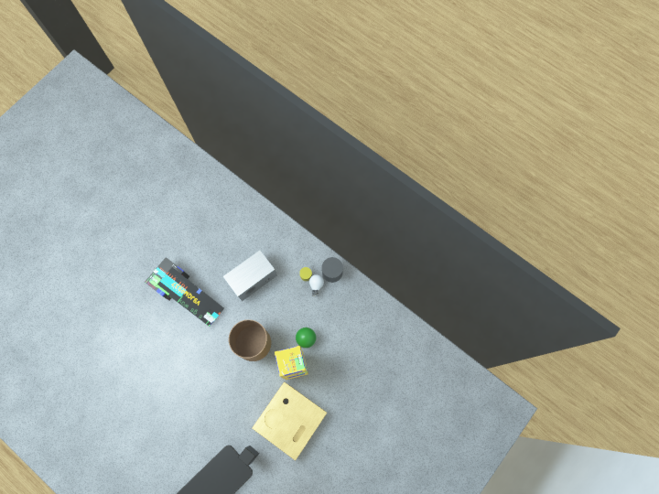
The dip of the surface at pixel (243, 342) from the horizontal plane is 0 deg.
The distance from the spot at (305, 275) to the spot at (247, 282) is 12.4 centimeters.
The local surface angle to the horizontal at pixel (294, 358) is 0 deg.
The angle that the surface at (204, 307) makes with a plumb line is 63 deg.
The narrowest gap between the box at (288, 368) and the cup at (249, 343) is 2.9 centimeters.
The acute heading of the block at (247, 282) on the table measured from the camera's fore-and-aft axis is 54 deg.
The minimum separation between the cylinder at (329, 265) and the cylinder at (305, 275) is 2.2 centimeters.
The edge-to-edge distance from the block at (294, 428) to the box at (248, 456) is 3.0 centimeters.
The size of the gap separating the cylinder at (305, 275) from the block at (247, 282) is 5.0 centimeters.
